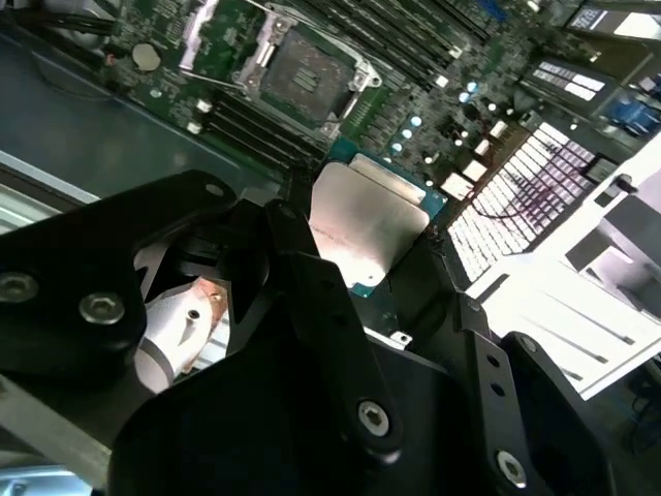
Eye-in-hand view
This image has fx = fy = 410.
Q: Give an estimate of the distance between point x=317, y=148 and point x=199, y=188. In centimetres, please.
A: 26.0 cm
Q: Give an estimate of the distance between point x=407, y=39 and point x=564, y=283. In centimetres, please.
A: 32.1 cm
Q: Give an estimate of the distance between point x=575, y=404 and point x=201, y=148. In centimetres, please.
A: 32.6 cm
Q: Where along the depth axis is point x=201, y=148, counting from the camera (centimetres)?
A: 34.8 cm
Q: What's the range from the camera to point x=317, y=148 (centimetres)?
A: 35.3 cm
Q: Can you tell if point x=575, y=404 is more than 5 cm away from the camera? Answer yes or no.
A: yes
